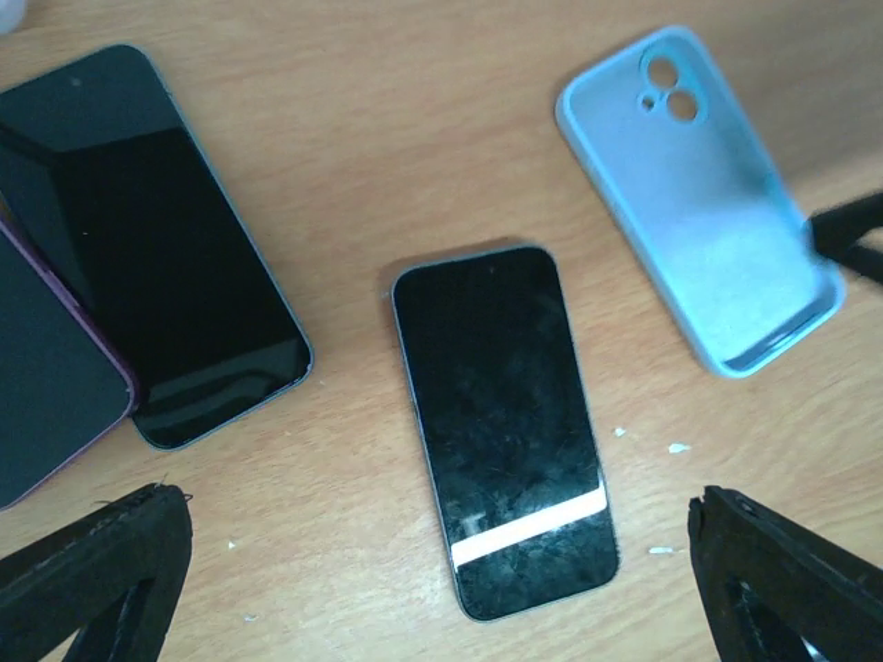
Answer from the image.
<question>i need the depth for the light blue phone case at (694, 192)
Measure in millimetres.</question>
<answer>248 mm</answer>
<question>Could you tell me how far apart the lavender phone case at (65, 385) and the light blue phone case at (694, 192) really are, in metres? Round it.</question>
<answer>0.27 m</answer>
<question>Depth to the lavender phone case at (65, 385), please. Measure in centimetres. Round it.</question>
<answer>19 cm</answer>
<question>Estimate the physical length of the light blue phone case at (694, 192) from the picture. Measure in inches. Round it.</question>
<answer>6 in</answer>
